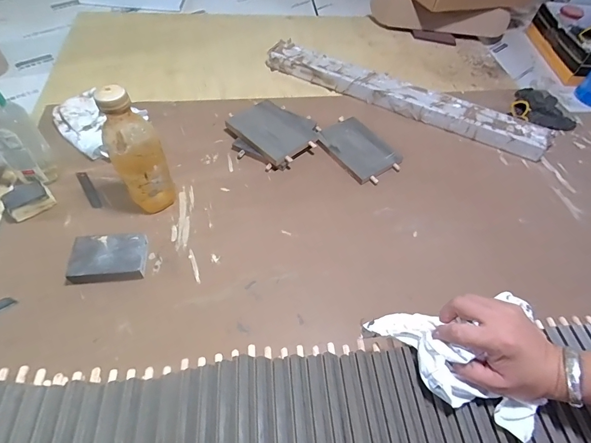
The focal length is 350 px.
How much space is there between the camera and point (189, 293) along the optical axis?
52.3cm

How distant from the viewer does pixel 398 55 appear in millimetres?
925

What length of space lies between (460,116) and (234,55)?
1.931 ft

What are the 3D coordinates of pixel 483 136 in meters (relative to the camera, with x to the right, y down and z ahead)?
(0.428, -0.193, 0.776)

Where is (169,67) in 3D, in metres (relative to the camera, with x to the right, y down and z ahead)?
(-0.320, -0.392, 0.889)

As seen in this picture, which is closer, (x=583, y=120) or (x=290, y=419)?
(x=290, y=419)

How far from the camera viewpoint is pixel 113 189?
24.82 inches

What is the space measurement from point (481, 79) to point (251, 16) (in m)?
0.722

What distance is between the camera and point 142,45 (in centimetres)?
96.5

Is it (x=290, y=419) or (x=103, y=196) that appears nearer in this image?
(x=290, y=419)

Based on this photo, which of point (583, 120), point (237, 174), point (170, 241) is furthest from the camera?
point (583, 120)

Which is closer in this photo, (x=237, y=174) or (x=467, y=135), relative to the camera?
(x=237, y=174)

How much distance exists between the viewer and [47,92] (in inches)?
32.01

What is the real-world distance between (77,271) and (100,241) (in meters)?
0.054

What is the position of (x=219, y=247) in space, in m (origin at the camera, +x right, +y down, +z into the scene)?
(-0.124, 0.043, 0.569)

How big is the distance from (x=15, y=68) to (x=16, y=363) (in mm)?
775

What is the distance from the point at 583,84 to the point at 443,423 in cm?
119.8

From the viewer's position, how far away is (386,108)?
835 mm

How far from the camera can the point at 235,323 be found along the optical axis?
498mm

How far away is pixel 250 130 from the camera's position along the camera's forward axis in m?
0.683

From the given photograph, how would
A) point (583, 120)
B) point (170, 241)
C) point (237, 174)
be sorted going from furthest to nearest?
point (583, 120) → point (237, 174) → point (170, 241)

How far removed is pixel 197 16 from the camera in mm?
1093

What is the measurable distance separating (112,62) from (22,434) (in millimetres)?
864
